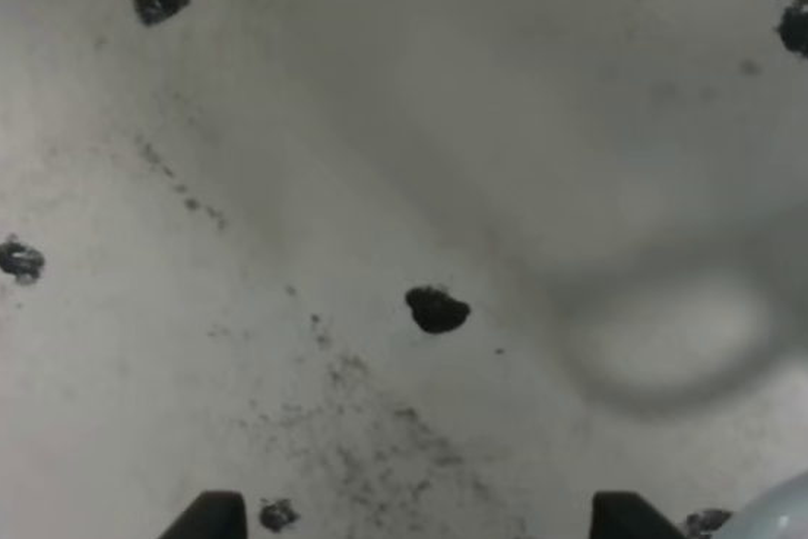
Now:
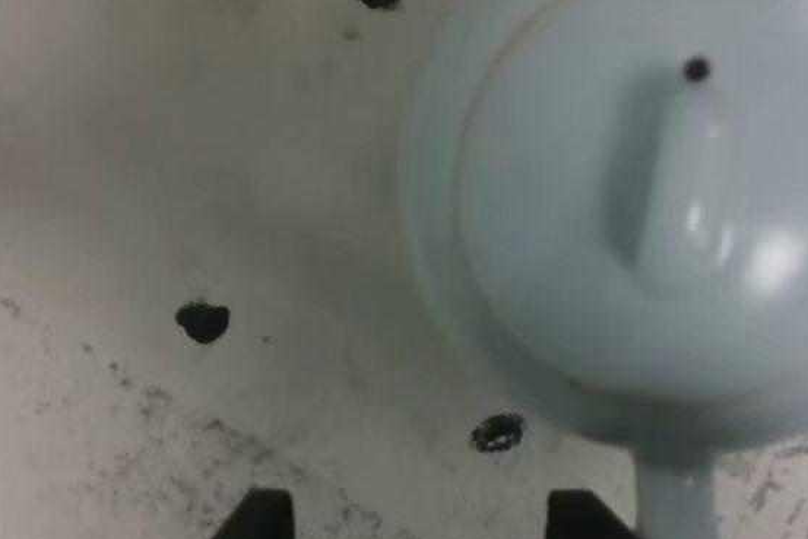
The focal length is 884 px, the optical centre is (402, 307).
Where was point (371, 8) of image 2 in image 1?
[789, 49]
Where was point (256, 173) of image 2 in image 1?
[562, 182]
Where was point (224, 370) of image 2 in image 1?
[439, 366]
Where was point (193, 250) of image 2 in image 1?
[453, 236]
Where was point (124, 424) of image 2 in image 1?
[306, 379]
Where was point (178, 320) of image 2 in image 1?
[408, 299]
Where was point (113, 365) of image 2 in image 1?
[314, 318]
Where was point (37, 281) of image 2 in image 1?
[257, 202]
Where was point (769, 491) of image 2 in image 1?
out of view
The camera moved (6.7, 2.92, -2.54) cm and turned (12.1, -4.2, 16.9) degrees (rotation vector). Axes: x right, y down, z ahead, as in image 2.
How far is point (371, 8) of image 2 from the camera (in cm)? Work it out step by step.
In image 1: (789, 49)
Lens distortion: small
With the camera's turn undone = (789, 49) rotated by (-12.1, 4.2, -16.9) degrees = (782, 128)
Shift in x = 782 - 371 = 411 px
Pixels from centre = 782 - 402 = 380 px
Depth = (focal length * move right - pixels from centre * move ahead) / shift = (884 * 6.7 - 380 * (-2.54)) / 411 = (5922.8 - (-965.2)) / 411 = 6888 / 411 = 16.8 cm
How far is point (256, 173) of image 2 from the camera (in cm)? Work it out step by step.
In image 1: (562, 182)
Lens distortion: small
With the camera's turn undone = (562, 182) rotated by (-12.1, 4.2, -16.9) degrees = (610, 316)
Shift in x = 610 - 256 = 354 px
Pixels from centre = 610 - 402 = 208 px
Depth = (focal length * move right - pixels from centre * move ahead) / shift = (884 * 6.7 - 208 * (-2.54)) / 354 = (5922.8 - (-528.32)) / 354 = 6451.12 / 354 = 18.2 cm
